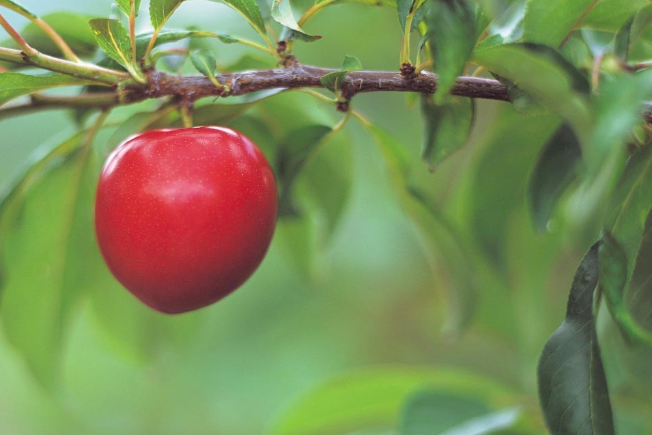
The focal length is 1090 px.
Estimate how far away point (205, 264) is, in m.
0.32
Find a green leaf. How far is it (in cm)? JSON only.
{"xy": [579, 390], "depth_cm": 30.5}
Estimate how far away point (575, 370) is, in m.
0.31
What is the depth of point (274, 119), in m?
0.40
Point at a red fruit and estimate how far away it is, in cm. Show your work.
Pixel: (185, 215)
Opposite edges: (131, 291), (242, 135)
Span in pixels = sqrt((242 - 131)^2 + (291 - 135)^2) = 191 px
Actual span: about 5.7 cm
Distance = focal length * actual span / span in pixels = 1090 * 5.7 / 191 = 32.5 cm
